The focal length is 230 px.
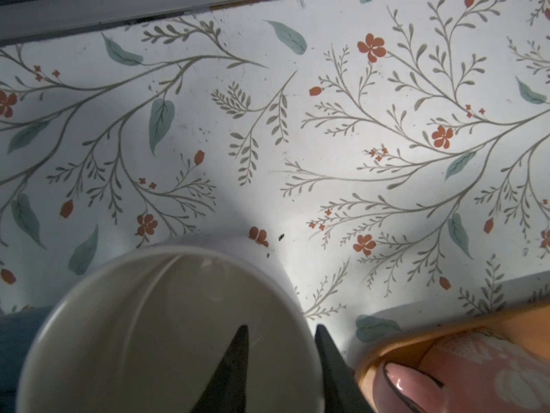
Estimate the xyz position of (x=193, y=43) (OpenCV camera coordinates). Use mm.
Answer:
(-53, -99, 152)

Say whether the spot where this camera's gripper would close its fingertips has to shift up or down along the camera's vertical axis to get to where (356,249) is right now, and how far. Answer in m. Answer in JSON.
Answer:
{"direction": "up", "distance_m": 0.024}

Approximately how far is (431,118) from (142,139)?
0.642ft

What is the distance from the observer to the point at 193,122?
0.15 metres

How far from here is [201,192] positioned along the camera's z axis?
0.15m

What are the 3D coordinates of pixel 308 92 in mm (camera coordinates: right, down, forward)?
(23, -72, 156)

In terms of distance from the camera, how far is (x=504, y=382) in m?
0.12

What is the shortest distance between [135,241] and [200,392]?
0.09 meters

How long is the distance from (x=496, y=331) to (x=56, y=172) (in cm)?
30.9

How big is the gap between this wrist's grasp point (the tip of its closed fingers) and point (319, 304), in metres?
0.07

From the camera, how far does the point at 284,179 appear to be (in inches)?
6.10

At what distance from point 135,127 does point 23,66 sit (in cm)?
7.4

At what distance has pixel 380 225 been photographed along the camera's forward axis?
0.16m

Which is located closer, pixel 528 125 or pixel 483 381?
pixel 483 381

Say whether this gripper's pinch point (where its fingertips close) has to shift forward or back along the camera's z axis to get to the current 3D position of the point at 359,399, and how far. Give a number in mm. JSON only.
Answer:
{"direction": "back", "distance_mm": 34}

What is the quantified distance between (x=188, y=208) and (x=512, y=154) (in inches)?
9.11

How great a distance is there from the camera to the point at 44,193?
0.15 metres

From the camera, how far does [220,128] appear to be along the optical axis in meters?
0.15

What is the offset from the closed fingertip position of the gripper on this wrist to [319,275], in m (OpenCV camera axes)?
(0.028, -0.007, 0.062)

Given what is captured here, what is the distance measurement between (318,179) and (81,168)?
5.97 inches

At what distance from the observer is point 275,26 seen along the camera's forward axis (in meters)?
0.15

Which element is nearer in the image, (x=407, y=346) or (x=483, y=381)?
(x=483, y=381)

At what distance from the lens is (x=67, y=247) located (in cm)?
14.9

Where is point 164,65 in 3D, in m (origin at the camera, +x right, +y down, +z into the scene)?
(-0.071, -0.085, 0.151)

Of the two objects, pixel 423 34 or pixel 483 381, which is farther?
pixel 423 34
